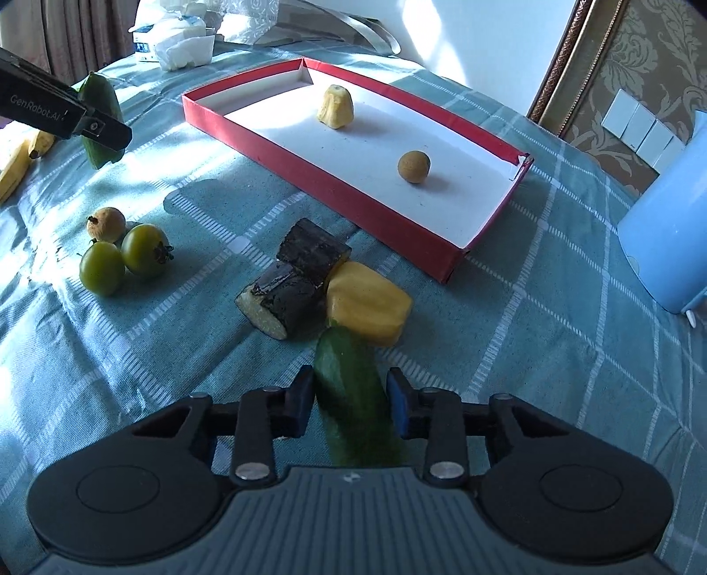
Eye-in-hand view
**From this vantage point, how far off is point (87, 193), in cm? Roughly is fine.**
Point (87, 193) sits about 22cm away.

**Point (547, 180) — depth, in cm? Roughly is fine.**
I'd say 33cm.

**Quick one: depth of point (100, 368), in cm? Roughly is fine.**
Roughly 16cm.

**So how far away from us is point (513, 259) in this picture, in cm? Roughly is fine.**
About 25cm.

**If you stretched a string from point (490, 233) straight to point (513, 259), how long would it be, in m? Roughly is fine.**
They're about 0.03m apart.

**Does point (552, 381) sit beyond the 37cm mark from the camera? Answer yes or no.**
No.

